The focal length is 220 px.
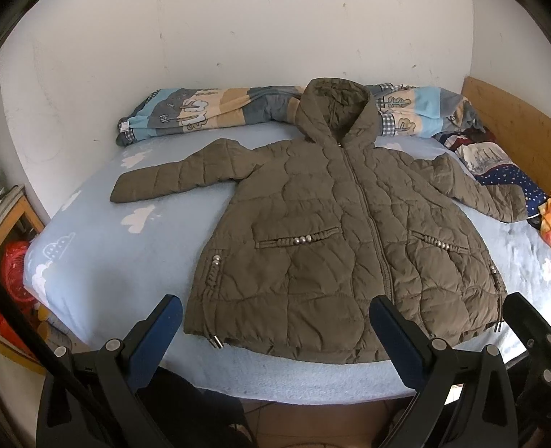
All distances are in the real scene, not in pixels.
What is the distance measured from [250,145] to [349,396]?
693 mm

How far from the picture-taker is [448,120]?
0.66 m

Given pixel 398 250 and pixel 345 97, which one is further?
pixel 345 97

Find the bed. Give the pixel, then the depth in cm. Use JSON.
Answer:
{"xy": [97, 265], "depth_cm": 34.4}

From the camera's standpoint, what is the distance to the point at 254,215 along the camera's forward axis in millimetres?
380

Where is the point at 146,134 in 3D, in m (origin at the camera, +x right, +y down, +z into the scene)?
(-0.567, -0.399, 0.803)

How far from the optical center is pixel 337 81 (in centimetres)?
62.5

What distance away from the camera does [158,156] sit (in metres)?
0.68

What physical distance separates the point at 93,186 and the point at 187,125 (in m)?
0.44

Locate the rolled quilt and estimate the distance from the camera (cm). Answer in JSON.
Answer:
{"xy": [213, 112], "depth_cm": 78.5}

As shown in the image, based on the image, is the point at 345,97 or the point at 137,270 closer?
the point at 137,270

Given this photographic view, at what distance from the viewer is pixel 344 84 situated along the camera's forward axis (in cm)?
62.1

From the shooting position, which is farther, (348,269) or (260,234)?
(260,234)

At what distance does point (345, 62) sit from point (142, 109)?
42.63 inches

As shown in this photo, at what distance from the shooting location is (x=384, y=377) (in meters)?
0.22

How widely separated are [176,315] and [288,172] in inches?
16.49

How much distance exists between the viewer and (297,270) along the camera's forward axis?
0.30m

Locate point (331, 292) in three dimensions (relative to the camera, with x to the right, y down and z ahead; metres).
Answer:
(0.072, 0.088, 0.272)

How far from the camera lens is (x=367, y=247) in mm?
317
